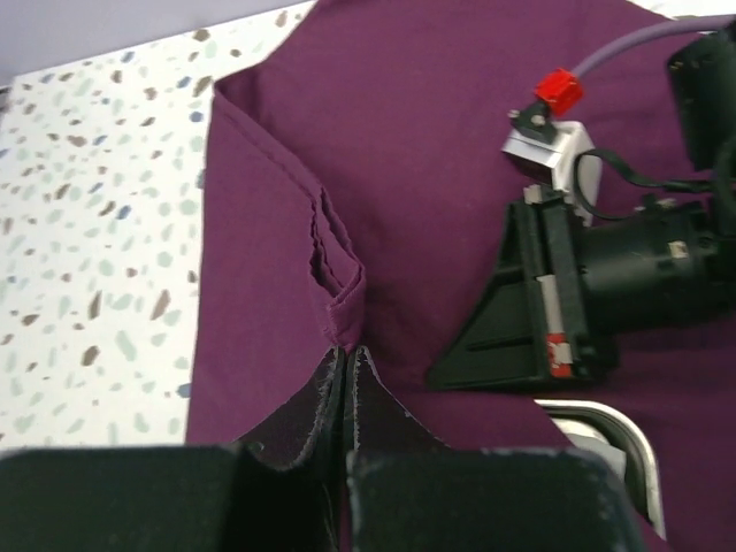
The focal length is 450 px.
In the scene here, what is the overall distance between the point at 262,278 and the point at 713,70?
0.907ft

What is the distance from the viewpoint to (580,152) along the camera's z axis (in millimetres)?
254

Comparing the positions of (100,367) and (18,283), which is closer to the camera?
(100,367)

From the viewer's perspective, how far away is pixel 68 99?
1.635 ft

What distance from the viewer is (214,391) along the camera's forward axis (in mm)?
325

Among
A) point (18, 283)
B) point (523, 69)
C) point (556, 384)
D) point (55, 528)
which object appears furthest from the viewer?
point (18, 283)

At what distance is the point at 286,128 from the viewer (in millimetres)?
382

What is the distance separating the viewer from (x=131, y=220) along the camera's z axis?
41.4cm

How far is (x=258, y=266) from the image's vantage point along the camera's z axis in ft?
1.085

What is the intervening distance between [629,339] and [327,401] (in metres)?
0.227

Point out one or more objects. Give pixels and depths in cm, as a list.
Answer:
- steel tray (616, 428): 22.2 cm

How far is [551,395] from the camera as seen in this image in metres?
0.247

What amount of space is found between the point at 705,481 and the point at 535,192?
17.4cm

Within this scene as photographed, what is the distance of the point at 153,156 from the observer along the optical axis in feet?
1.409

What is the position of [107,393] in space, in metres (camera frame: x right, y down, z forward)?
(-0.221, 0.094, 0.366)

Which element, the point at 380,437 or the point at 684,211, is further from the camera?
the point at 684,211

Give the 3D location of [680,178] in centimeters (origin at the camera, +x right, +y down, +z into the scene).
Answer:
(18.9, -6.2, 27.4)

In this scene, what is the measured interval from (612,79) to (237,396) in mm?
342
